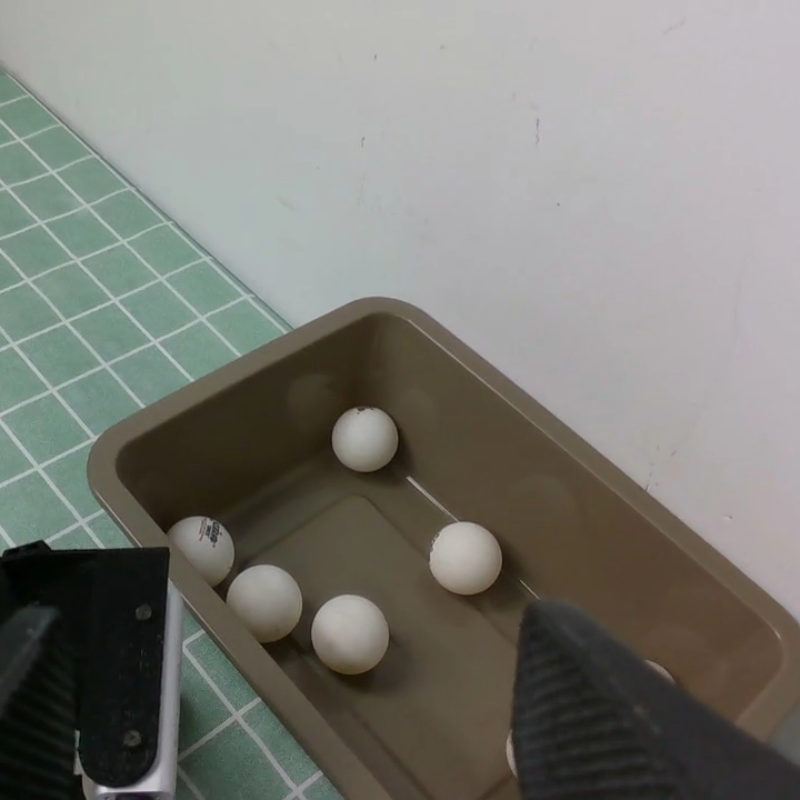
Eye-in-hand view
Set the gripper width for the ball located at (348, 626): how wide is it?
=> 41 millimetres.
